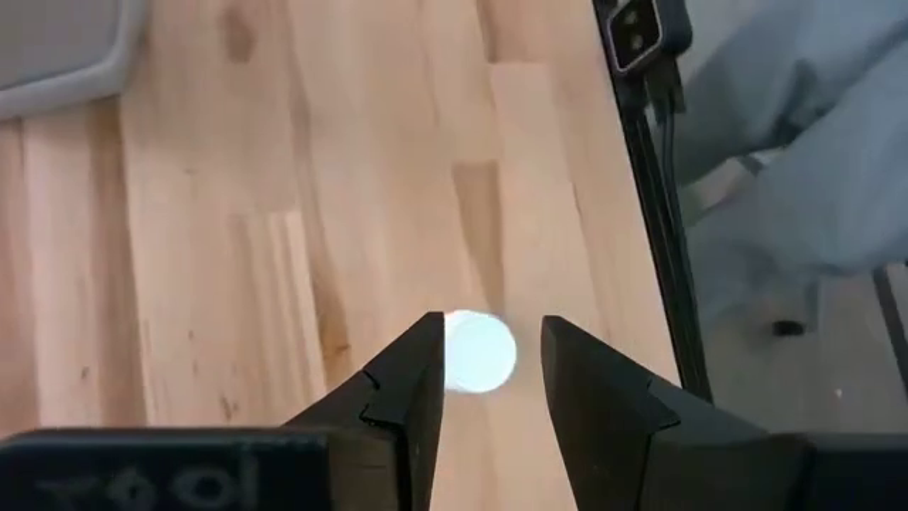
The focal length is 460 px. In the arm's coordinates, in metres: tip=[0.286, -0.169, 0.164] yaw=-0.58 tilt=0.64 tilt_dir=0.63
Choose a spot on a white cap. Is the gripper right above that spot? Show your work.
White cap: at (475, 352)
Going straight down, the gripper lands at: (400, 360)
Offset right in the image ≈ 0.027 m
Offset up in the image ≈ 0.002 m
Image right, in the arm's axes = (cos(yaw), sin(yaw)) = (cos(-0.58), sin(-0.58)) = (0.836, -0.548)
Image up, in the arm's axes = (-sin(yaw), cos(yaw)) = (0.548, 0.836)
Move = offset right · image right + offset up · image up = 0.027 · (0.836, -0.548) + 0.002 · (0.548, 0.836) = (0.024, -0.013) m
Target = tip + move = (0.286, -0.169) + (0.024, -0.013) = (0.310, -0.182) m
Distance to move = √(0.024² + (-0.013)²) = 0.027 m
Lined up (within 0.02 m)? 0.027 ≥ 0.02, so no
